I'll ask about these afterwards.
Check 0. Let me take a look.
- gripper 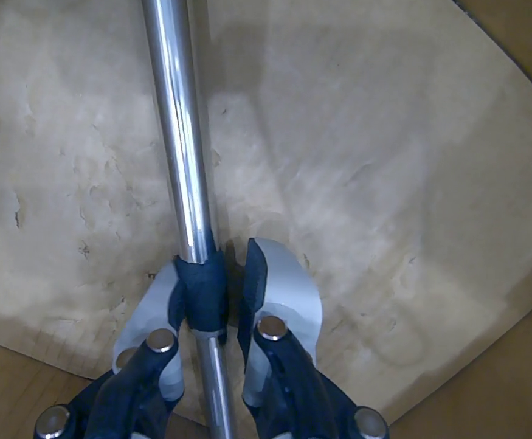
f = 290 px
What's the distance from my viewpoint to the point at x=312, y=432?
approximately 6.5 cm

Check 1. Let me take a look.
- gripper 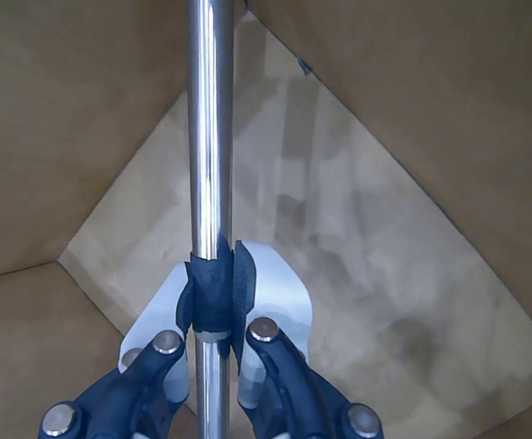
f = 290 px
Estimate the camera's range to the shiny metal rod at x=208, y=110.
approximately 12.7 cm

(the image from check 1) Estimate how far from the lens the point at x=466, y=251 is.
approximately 19.7 cm

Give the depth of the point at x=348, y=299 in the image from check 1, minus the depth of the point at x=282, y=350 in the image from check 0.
12.5 cm

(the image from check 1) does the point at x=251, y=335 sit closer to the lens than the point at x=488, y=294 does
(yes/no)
yes

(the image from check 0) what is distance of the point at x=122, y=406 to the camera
approximately 6.2 cm

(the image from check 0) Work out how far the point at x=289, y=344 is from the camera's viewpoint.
approximately 8.4 cm

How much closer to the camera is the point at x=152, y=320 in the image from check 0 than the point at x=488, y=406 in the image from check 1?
10.8 cm

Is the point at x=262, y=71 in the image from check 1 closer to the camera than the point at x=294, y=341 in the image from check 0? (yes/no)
no

